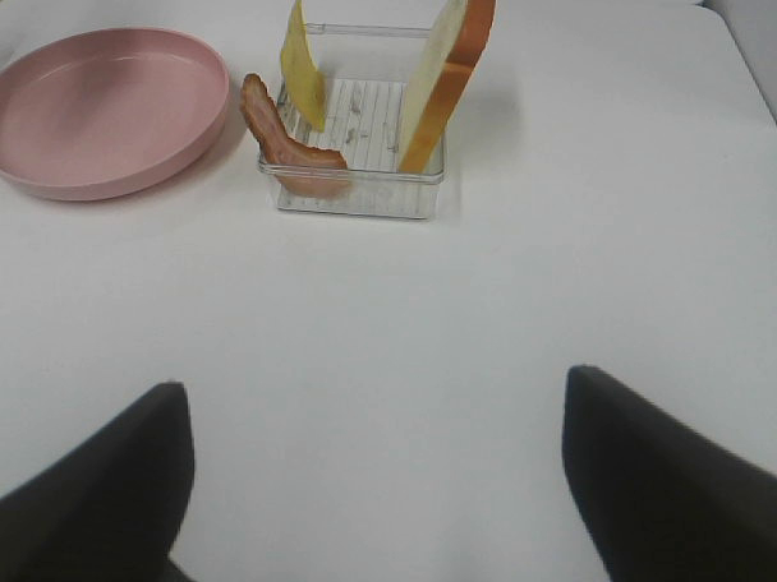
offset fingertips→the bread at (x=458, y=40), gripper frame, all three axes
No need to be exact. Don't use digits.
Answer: sixty-six millimetres to the right, fifty-three millimetres up, three hundred thirty-seven millimetres forward
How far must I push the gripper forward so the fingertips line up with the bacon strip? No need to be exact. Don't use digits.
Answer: three hundred fifty-three millimetres
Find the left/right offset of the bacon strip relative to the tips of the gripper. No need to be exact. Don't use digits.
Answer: fifty-four millimetres to the left
